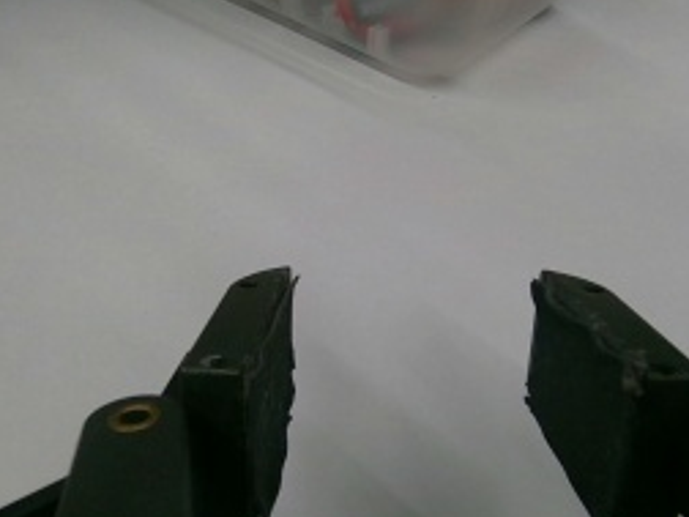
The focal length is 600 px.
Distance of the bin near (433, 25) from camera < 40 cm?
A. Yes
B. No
A.
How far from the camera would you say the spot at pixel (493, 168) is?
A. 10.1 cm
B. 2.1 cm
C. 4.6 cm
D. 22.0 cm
D.
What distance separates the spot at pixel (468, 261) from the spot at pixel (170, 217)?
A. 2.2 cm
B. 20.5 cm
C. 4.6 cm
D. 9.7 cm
D.
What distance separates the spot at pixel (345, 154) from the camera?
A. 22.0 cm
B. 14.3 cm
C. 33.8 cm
A.
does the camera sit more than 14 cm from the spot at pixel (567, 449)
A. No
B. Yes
A.
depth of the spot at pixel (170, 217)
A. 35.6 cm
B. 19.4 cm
B.
